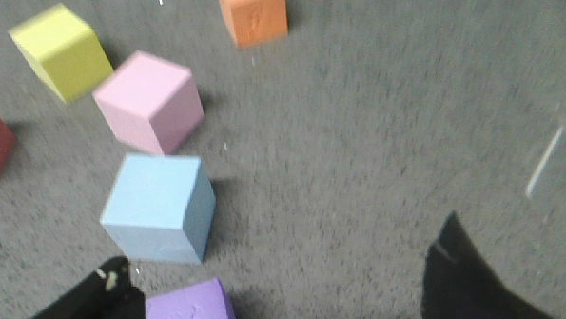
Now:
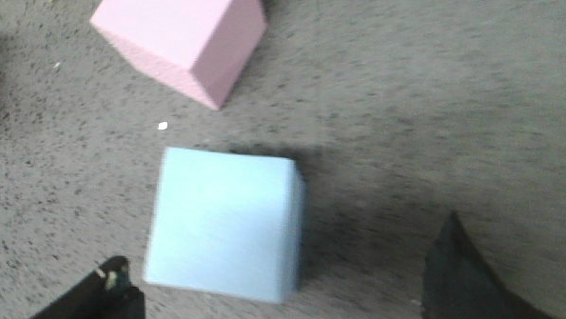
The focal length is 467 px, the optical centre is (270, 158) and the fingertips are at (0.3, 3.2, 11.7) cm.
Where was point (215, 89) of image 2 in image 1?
[164, 141]
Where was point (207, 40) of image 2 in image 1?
[161, 104]
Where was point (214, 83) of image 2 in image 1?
[164, 136]
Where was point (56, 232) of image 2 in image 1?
[41, 235]
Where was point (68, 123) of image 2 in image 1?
[62, 170]
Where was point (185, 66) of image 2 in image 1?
[147, 116]
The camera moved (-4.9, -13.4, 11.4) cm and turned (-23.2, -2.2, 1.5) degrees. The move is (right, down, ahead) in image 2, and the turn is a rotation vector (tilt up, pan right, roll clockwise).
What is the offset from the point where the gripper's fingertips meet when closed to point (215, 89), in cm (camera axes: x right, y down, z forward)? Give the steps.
Match in image 1: (164, 141)
Lens distortion: small
Corrected for the turn = (164, 141) rotated by (23.2, 2.2, -1.5) degrees = (170, -59)
Parallax in y = -59 − 89 = -148 px
Pixels from centre = -59 − 158 = -217 px
Depth = (focal length × move down − pixels from centre × move ahead) / parallax = (467 × (-13.4) − (-217) × 11.4) / (-148) = (-6257.8 − (-2473.8)) / (-148) = -3784 / (-148) = 25.6 cm
Right of the camera = (x − centre x) × depth / focal length = (215 − 270) × 25.6 / 467 = -3.0 cm
Down from the camera = (y − centre y) × depth / focal length = (89 − 158) × 25.6 / 467 = -3.8 cm
Offset = (right, down, depth) − fingertips = (-3.0, -3.8, 25.6) − (0.3, 3.2, 11.7) = (-3.3, -7.0, 13.9) cm
Between the fingers? no
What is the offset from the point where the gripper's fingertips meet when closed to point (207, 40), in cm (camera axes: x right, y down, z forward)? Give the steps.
Match in image 1: (161, 104)
Lens distortion: small
Corrected for the turn = (161, 104) rotated by (23.2, 2.2, -1.5) degrees = (162, -105)
Parallax in y = -105 − 40 = -145 px
Pixels from centre = -105 − 158 = -263 px
Depth = (focal length × move down − pixels from centre × move ahead) / parallax = (467 × (-13.4) − (-263) × 11.4) / (-145) = (-6257.8 − (-2998.2)) / (-145) = -3259.6 / (-145) = 22.5 cm
Right of the camera = (x − centre x) × depth / focal length = (207 − 270) × 22.5 / 467 = -3.0 cm
Down from the camera = (y − centre y) × depth / focal length = (40 − 158) × 22.5 / 467 = -5.7 cm
Offset = (right, down, depth) − fingertips = (-3.0, -5.7, 22.5) − (0.3, 3.2, 11.7) = (-3.3, -8.9, 10.8) cm
Between the fingers? no
